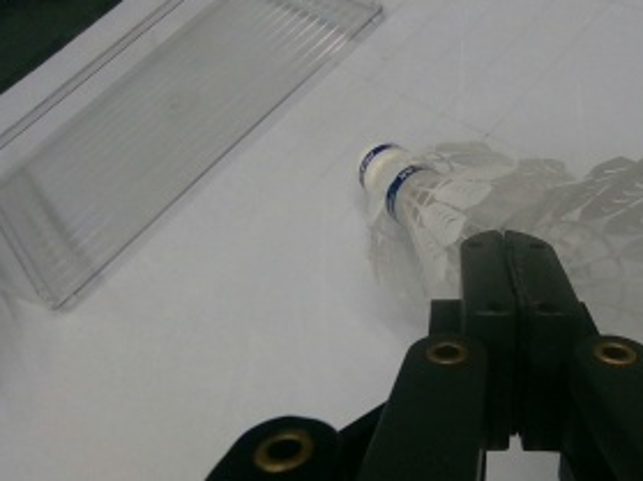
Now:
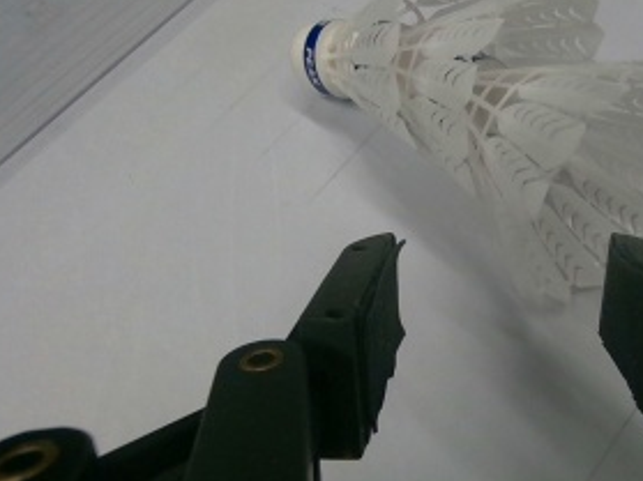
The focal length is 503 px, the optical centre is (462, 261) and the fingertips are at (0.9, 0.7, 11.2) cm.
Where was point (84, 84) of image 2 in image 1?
[212, 158]
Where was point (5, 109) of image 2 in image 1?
[156, 179]
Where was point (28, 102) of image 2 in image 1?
[172, 173]
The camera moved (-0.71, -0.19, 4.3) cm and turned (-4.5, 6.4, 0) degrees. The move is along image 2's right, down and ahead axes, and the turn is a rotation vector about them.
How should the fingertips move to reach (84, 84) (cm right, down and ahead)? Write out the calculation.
Match in image 1: (212, 158)
Lens distortion: small
With the camera's turn undone = (212, 158) rotated by (4.5, -6.4, 0) degrees = (131, 108)
Parallax in x = 131 - 84 = 47 px
Pixels from centre = 131 - 462 = -331 px
Depth = (focal length * move right - pixels from centre * move ahead) / parallax = (503 * (-0.71) - (-331) * 4.3) / 47 = (-357.13 - (-1423.3)) / 47 = 1066.17 / 47 = 22.7 cm
Right of the camera ~ -17.3 cm
Down from the camera ~ -8.1 cm
Offset = (right, down, depth) - fingertips = (-17.3, -8.1, 22.7) - (0.9, 0.7, 11.2) = (-18.2, -8.8, 11.5) cm
Would closing now pinch that exact spot? no
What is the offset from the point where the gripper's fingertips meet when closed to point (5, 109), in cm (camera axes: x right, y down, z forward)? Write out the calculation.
Match in image 1: (156, 179)
Lens distortion: small
With the camera's turn undone = (156, 179) rotated by (4.5, -6.4, 0) degrees = (67, 129)
Parallax in x = 67 - 5 = 62 px
Pixels from centre = 67 - 462 = -395 px
Depth = (focal length * move right - pixels from centre * move ahead) / parallax = (503 * (-0.71) - (-395) * 4.3) / 62 = (-357.13 - (-1698.5)) / 62 = 1341.37 / 62 = 21.6 cm
Right of the camera ~ -19.8 cm
Down from the camera ~ -6.6 cm
Offset = (right, down, depth) - fingertips = (-19.8, -6.6, 21.6) - (0.9, 0.7, 11.2) = (-20.7, -7.3, 10.4) cm
Would closing now pinch that exact spot? no
